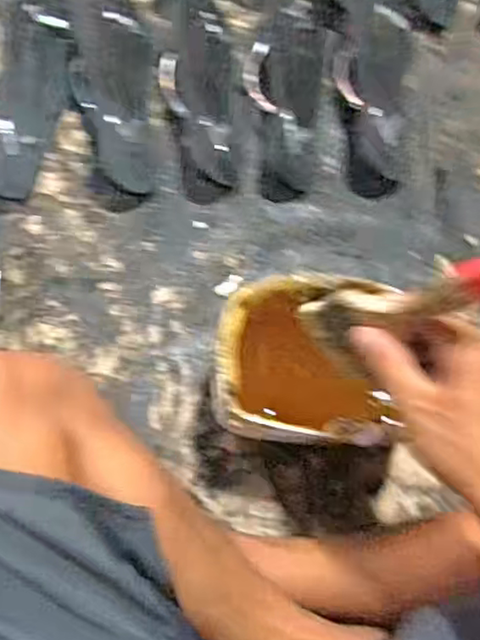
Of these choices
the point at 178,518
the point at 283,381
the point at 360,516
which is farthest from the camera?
the point at 360,516

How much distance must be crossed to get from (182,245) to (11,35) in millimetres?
291

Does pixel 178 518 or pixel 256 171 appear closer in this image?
pixel 178 518

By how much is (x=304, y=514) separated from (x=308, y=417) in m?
0.144

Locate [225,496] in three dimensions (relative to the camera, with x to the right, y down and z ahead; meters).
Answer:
(-0.015, 0.177, 0.622)

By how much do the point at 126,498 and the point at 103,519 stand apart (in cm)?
2.3

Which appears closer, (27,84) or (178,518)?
(178,518)

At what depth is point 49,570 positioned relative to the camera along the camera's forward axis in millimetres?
401

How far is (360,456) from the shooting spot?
0.625 metres

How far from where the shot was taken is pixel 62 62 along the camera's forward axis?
701 mm

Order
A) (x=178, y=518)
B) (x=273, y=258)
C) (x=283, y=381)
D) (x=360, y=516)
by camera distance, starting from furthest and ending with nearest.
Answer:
(x=273, y=258) → (x=360, y=516) → (x=283, y=381) → (x=178, y=518)

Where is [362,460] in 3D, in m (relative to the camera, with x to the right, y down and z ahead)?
(0.121, 0.140, 0.623)

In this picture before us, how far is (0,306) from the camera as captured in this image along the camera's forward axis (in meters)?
0.657

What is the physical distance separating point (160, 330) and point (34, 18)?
36.4 centimetres

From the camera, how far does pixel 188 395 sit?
0.639 metres

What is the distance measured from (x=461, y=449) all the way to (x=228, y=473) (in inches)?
11.78

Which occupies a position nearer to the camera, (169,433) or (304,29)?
(169,433)

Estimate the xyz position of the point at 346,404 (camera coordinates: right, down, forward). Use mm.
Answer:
(87, 70, 516)

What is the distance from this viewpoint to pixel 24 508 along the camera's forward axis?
405 mm

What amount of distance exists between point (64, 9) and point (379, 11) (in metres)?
0.345

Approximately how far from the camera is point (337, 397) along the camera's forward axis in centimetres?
51.8

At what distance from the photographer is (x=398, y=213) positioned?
2.310 ft

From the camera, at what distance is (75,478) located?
424mm
